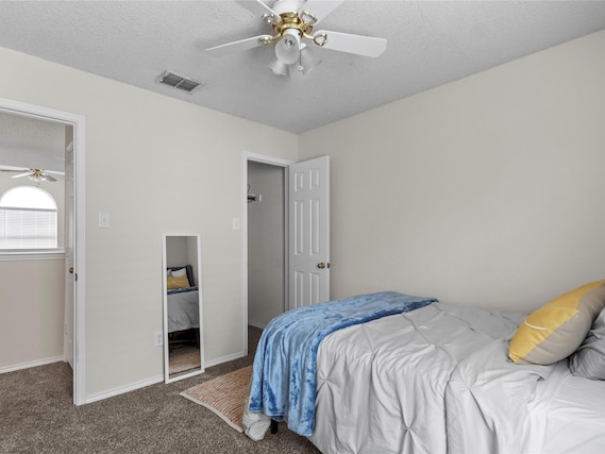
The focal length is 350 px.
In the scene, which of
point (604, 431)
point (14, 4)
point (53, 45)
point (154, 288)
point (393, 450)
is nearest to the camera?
point (604, 431)

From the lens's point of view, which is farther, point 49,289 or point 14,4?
point 49,289

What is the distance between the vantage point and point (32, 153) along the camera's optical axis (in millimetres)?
4265

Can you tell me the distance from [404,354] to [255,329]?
3226 mm

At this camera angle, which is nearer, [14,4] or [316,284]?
[14,4]

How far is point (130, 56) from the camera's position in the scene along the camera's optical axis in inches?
93.7

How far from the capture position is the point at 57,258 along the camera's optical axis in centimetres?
356

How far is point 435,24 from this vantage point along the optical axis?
2.03 metres

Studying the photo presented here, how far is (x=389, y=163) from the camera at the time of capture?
10.6 ft

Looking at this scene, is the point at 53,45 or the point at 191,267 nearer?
the point at 53,45

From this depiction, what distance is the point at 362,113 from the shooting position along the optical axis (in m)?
3.46

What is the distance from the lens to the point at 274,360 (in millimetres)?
1998

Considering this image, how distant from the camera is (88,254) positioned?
8.54ft

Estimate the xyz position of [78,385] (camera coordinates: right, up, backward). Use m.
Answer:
(-1.64, -1.16, -2.54)

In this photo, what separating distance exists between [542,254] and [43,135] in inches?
188

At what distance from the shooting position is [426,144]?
2972 mm

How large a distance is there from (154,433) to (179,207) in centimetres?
175

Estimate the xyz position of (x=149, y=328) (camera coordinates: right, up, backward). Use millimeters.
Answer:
(-1287, -849, -2916)

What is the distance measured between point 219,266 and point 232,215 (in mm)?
523

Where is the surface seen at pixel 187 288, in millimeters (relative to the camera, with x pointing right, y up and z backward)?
(-1039, -558, -3139)

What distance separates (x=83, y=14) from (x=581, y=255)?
3281 mm

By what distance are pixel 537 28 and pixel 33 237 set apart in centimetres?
722

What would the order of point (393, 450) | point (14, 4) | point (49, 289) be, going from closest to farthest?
point (393, 450) < point (14, 4) < point (49, 289)
